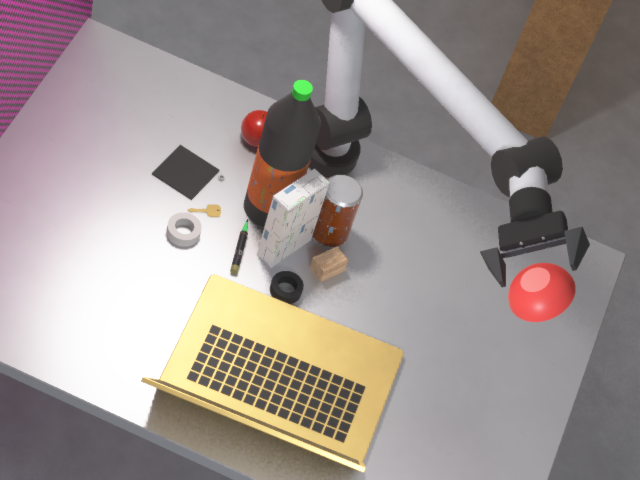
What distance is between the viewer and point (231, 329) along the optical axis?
8.273ft

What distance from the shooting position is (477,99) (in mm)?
2466

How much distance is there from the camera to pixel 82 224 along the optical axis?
2.600m

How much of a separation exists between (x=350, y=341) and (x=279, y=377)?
0.463 feet

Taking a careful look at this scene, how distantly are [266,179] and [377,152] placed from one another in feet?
1.024

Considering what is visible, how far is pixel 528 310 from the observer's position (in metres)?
2.286

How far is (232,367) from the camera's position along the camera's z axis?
8.133ft

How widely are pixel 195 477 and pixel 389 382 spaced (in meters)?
0.800

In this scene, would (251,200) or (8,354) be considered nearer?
(8,354)

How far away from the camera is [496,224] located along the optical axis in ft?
9.101

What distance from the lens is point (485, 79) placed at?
13.158 feet

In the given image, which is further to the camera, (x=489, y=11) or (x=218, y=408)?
(x=489, y=11)

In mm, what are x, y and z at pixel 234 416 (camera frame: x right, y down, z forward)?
(-120, 248, 2227)

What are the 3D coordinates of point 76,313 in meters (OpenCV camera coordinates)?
(-0.384, 0.116, 2.496)

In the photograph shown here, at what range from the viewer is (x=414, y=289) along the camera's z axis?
2655 mm

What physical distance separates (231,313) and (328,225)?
227 mm

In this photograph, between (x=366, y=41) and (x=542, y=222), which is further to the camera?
(x=366, y=41)
